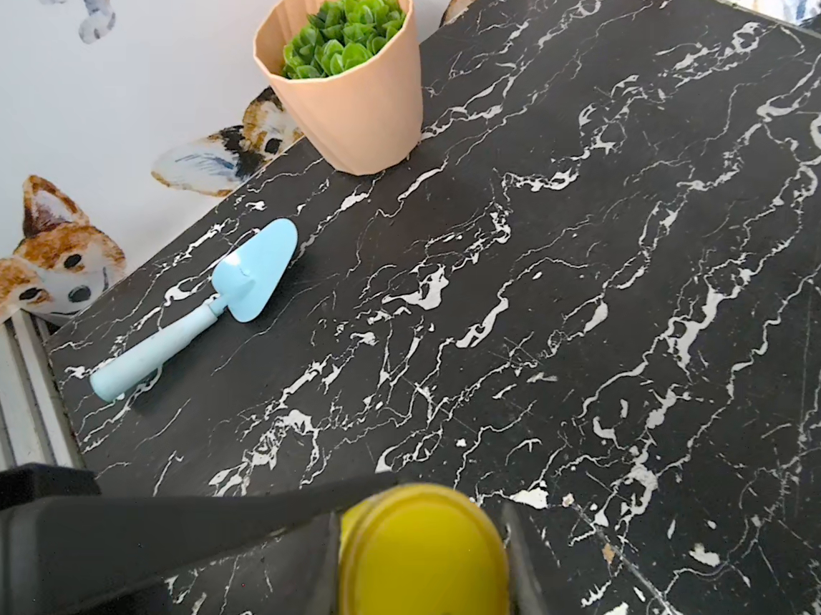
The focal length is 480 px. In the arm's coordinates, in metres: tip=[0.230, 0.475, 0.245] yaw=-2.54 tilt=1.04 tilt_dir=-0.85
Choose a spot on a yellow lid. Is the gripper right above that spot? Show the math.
Yellow lid: at (421, 568)
Going straight down, the gripper lands at: (430, 542)
Gap right in the image ~ -0.001 m
Gap up in the image ~ -0.004 m
Image right, in the arm's axes = (cos(yaw), sin(yaw)) = (cos(-2.54), sin(-2.54)) = (-0.824, -0.566)
Image up, in the arm's axes = (-sin(yaw), cos(yaw)) = (0.566, -0.824)
Move = gap right * image right + gap up * image up = -0.001 * (-0.824, -0.566) + (-0.004) * (0.566, -0.824) = (-0.001, 0.004) m
New position = tip + move = (0.230, 0.475) + (-0.001, 0.004) = (0.229, 0.479) m
Distance to move = sqrt((-0.001)**2 + 0.004**2) = 0.004 m
Lined up (within 0.02 m)? 0.004 < 0.02, so yes
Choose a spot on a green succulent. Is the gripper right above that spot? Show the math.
Green succulent: at (354, 25)
Going straight down, the gripper lands at: (430, 542)
Gap right in the image ~ -0.078 m
Gap up in the image ~ 0.321 m
Image right, in the arm's axes = (cos(yaw), sin(yaw)) = (cos(-2.54), sin(-2.54)) = (-0.824, -0.566)
Image up, in the arm's axes = (-sin(yaw), cos(yaw)) = (0.566, -0.824)
Move = gap right * image right + gap up * image up = -0.078 * (-0.824, -0.566) + 0.321 * (0.566, -0.824) = (0.246, -0.220) m
New position = tip + move = (0.230, 0.475) + (0.246, -0.220) = (0.476, 0.255) m
Distance to move = sqrt(0.246**2 + (-0.220)**2) = 0.330 m
Lined up (within 0.02 m)? 0.330 >= 0.02, so no
